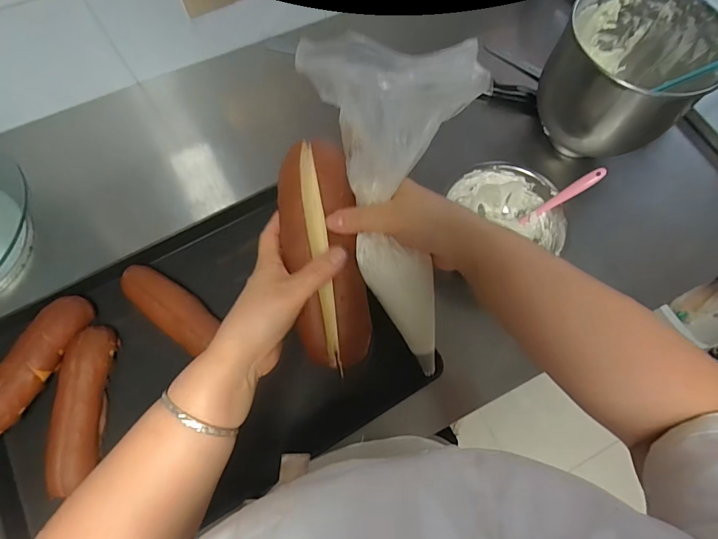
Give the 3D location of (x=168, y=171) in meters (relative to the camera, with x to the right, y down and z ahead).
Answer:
(-0.431, -0.221, 0.929)

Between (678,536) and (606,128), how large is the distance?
61.0cm

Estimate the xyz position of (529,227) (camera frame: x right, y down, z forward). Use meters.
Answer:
(0.267, -0.067, 0.645)

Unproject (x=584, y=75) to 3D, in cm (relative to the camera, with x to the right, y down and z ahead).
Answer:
(32.9, -28.2, 59.9)

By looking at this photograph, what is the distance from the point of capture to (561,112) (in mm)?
649

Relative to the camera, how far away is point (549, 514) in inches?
8.68

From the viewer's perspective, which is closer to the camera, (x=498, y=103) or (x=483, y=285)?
(x=483, y=285)

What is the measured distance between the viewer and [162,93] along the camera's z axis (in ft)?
2.765

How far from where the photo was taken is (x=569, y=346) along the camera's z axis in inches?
12.80

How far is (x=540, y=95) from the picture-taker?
68.0cm

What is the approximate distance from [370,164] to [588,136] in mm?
514

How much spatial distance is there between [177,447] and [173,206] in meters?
0.787

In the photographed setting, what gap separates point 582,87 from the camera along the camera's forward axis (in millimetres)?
606

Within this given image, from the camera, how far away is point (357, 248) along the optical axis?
35.5 centimetres

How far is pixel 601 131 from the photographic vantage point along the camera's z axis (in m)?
0.648

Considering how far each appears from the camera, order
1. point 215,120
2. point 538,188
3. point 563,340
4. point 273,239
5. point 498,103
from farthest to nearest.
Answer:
point 215,120 → point 498,103 → point 538,188 → point 273,239 → point 563,340

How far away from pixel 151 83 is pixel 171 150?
143 millimetres

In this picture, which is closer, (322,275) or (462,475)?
(462,475)

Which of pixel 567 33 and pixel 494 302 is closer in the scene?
pixel 494 302

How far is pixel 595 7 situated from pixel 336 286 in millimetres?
633

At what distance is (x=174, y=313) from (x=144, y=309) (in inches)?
1.61

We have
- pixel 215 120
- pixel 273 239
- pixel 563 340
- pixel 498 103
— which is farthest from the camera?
pixel 215 120

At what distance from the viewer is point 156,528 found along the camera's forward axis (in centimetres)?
28.4
